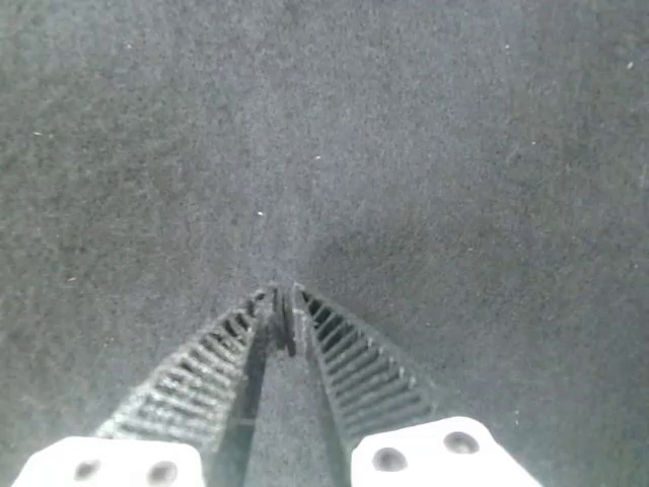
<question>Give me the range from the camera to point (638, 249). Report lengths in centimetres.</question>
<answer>14.5</answer>
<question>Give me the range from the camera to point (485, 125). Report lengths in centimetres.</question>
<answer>14.2</answer>
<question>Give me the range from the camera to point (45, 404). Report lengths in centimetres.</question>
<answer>15.1</answer>
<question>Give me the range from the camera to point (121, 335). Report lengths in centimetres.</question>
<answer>14.9</answer>
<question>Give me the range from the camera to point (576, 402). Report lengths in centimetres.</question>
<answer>14.9</answer>
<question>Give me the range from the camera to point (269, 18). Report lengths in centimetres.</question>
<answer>14.0</answer>
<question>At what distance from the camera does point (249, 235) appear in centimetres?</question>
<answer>14.5</answer>
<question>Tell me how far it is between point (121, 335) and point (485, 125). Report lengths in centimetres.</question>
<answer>13.2</answer>
